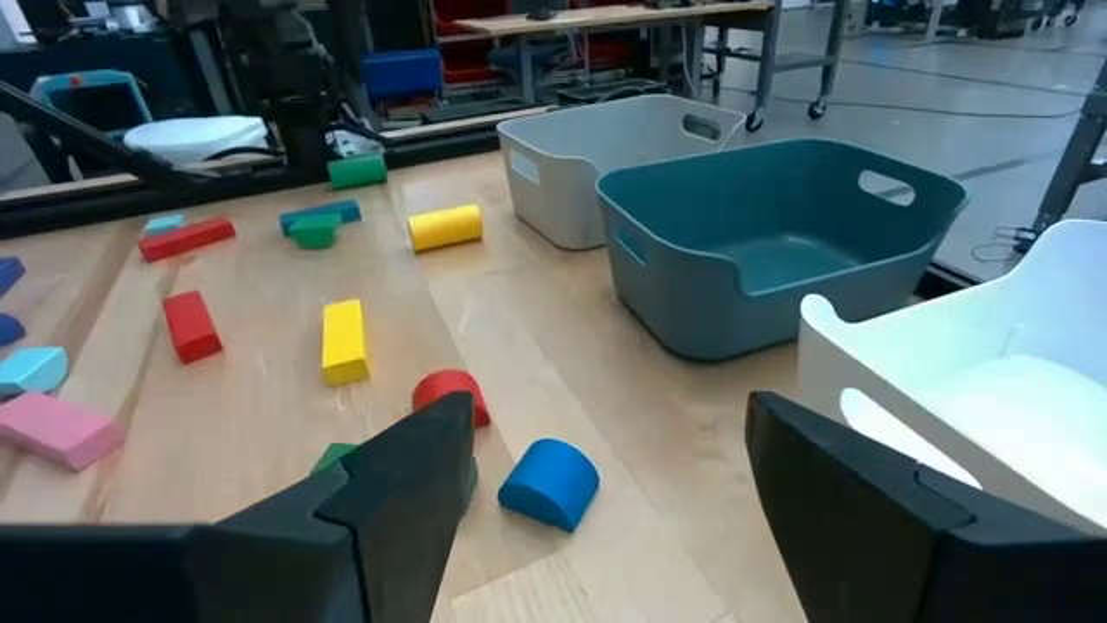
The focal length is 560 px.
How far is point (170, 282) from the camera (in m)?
0.45
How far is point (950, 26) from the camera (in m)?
5.12
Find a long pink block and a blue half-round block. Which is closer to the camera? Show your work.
Long pink block: at (52, 426), depth ≈ 29.1 cm
Blue half-round block: at (547, 490), depth ≈ 23.3 cm
Comparison: 23.3 < 29.1
Closer: blue half-round block
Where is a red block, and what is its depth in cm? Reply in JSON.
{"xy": [204, 232], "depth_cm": 51.0}
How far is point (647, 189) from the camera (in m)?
0.40
